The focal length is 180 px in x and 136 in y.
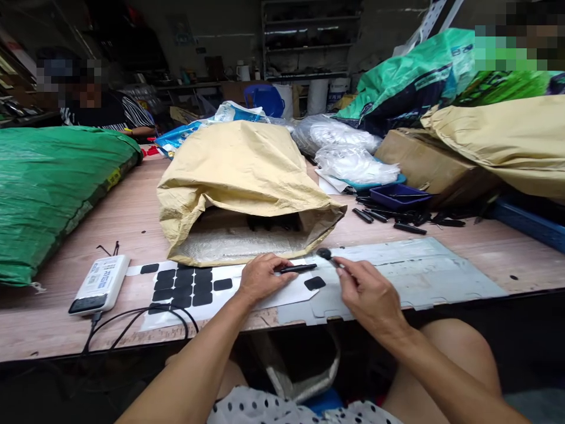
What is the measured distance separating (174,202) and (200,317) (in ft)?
1.051

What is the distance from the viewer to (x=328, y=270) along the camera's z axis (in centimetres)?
41.2

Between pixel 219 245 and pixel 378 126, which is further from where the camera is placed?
pixel 378 126

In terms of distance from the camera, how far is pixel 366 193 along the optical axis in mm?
644

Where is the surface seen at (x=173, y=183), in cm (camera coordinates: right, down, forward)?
(-27.5, -9.4, 43.0)

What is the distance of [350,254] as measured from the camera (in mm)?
454

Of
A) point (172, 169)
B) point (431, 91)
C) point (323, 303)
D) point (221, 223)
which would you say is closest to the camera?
point (323, 303)

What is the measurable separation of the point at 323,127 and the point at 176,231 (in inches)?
29.41

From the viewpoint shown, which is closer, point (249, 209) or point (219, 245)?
point (249, 209)

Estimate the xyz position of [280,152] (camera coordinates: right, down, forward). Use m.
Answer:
(-0.007, -0.211, 0.495)

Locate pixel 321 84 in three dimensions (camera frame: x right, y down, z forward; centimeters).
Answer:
(65.1, -290.1, 321.8)

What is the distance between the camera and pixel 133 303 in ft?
1.128

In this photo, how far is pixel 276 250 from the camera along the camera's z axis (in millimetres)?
445

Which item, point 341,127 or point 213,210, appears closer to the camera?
point 213,210

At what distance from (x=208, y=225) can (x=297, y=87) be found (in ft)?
13.143

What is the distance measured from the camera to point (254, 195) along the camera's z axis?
41.6 cm

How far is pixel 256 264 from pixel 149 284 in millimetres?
249

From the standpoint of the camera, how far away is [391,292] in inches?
11.19

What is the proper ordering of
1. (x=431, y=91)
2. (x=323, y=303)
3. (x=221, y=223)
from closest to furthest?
(x=323, y=303), (x=221, y=223), (x=431, y=91)

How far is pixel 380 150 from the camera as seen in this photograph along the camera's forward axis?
752 mm

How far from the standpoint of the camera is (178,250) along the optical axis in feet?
1.410

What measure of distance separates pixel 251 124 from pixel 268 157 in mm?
180

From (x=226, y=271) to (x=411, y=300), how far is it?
1.217ft
